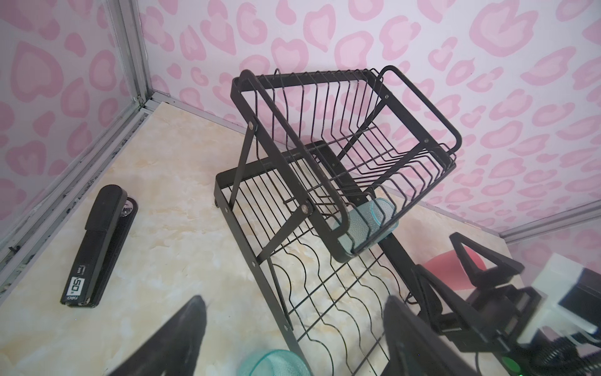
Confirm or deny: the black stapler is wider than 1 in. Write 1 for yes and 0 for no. 1
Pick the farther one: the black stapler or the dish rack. the dish rack
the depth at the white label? 10.1 in
